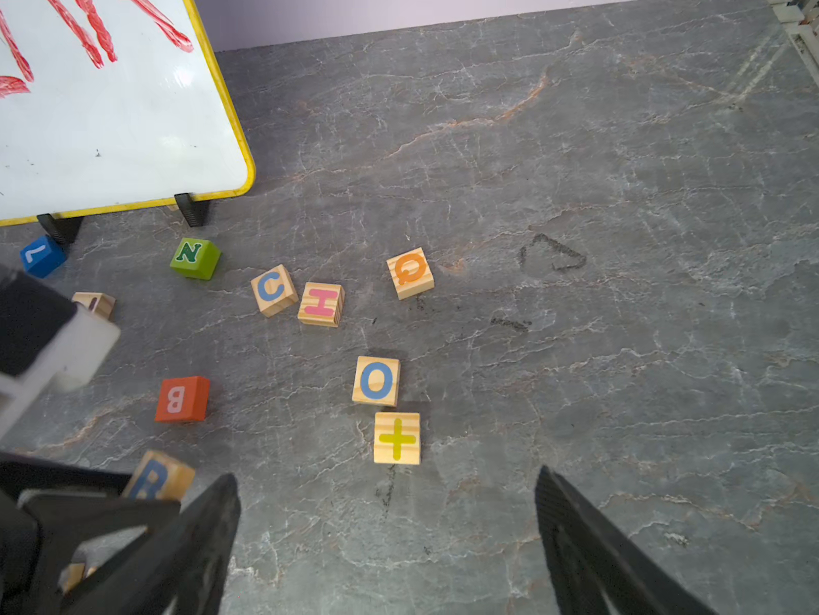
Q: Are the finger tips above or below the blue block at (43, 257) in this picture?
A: below
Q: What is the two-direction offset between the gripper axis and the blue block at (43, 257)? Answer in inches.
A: left 13.2 inches, down 1.0 inches
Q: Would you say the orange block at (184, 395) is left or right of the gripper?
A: left
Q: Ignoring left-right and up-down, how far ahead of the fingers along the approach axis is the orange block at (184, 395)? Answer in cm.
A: around 13.5 centimetres
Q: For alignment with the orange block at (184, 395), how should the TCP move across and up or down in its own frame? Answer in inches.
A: left 6.0 inches, down 3.4 inches
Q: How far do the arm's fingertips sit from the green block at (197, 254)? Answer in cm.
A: around 27.7 centimetres
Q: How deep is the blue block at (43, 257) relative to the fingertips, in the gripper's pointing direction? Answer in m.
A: around 0.251 metres
